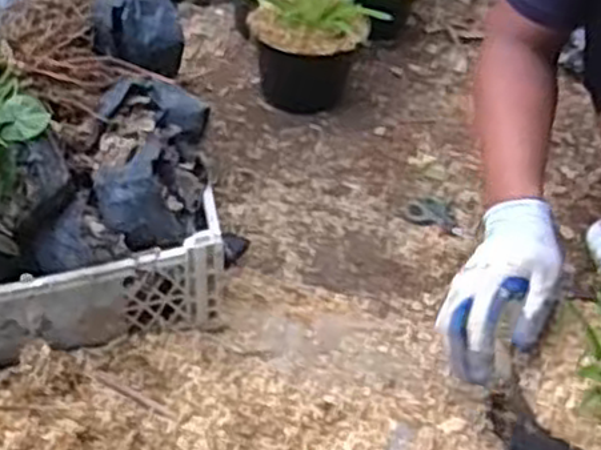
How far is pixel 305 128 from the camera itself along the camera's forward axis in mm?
1326

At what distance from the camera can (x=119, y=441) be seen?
0.83m

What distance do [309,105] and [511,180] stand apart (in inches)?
18.78

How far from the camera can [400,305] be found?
1051 mm

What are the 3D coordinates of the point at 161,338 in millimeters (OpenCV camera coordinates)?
(-144, 119, 930)

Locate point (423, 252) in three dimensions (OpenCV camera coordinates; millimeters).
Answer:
(147, 33, 1133)

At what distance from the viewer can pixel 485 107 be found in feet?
3.13

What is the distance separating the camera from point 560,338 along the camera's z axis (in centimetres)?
84.7

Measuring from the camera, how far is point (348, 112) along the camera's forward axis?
1350mm

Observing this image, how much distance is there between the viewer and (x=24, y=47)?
0.92 meters

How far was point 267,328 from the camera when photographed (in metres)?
0.98

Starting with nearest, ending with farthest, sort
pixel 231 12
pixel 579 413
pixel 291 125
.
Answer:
pixel 579 413 < pixel 291 125 < pixel 231 12

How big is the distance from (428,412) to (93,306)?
0.35 m

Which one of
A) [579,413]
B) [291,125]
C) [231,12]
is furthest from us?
[231,12]

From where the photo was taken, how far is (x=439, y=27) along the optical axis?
1.57 meters

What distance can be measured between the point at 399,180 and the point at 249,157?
20.6 centimetres

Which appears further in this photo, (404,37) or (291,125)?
(404,37)

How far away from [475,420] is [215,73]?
28.52 inches

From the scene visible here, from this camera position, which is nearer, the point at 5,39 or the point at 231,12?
the point at 5,39

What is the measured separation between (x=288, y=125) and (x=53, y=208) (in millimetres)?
528

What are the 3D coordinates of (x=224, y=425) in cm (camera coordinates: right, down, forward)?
(-7.4, 19.3, 87.4)

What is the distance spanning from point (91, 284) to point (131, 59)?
29.4 cm
